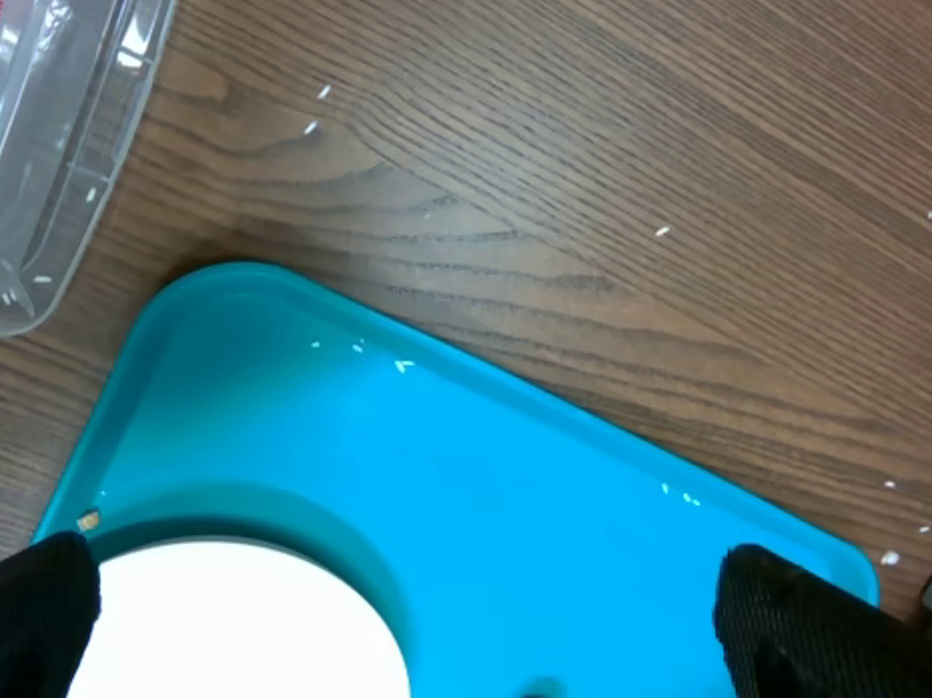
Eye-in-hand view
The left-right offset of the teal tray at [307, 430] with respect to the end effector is 4 cm left.
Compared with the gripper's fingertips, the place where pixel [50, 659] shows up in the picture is lower.
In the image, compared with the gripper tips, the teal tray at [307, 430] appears higher.
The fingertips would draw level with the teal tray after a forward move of 17 cm.
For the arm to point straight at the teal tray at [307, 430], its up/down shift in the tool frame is 9 cm down.
